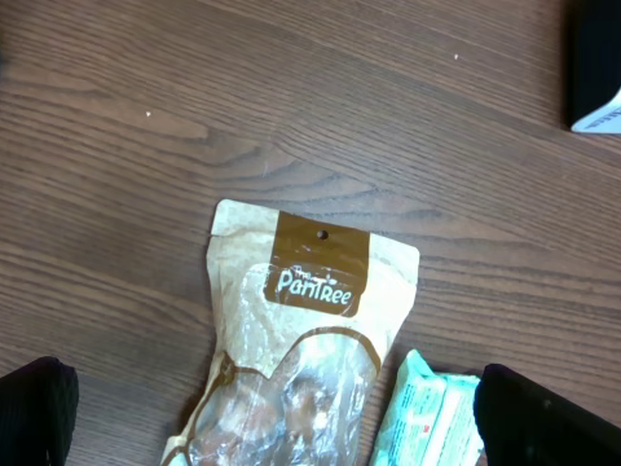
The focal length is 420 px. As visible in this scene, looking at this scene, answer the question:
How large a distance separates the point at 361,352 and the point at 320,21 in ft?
0.808

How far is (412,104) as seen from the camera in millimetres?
332

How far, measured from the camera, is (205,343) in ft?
0.967

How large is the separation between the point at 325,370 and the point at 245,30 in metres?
0.251

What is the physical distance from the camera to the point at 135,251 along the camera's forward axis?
28.7 centimetres

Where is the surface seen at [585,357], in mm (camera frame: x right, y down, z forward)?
(218, 100, 353)

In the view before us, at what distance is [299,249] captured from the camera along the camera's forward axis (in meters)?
0.289

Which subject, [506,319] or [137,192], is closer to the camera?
[137,192]

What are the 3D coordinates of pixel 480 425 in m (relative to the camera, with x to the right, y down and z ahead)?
(0.038, 0.043, 0.098)

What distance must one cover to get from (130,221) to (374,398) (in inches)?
8.65

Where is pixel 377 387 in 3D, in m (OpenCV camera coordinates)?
(0.048, 0.115, 0.317)

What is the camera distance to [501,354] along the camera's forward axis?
1.113 ft

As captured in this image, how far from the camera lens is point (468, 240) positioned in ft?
1.105

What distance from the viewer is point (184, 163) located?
29.6cm

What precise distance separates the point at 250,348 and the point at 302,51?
0.219 metres

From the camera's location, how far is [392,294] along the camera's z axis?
0.307 m

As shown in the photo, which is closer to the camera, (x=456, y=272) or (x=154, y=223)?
(x=154, y=223)

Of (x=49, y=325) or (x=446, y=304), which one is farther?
(x=446, y=304)

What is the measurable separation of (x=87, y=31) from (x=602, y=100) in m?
0.371

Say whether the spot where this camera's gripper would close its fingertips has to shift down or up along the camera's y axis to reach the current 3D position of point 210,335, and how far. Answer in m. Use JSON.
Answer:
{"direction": "down", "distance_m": 0.040}

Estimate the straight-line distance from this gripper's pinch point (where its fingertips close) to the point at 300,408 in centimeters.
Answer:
20.0

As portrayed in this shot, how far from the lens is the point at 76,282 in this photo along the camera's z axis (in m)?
0.279

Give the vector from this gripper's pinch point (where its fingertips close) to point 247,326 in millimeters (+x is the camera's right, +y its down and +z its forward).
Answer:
(-31, 27, 175)

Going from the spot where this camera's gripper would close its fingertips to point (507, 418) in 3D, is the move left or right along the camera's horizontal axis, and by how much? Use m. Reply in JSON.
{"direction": "right", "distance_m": 0.049}

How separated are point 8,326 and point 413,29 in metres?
0.369
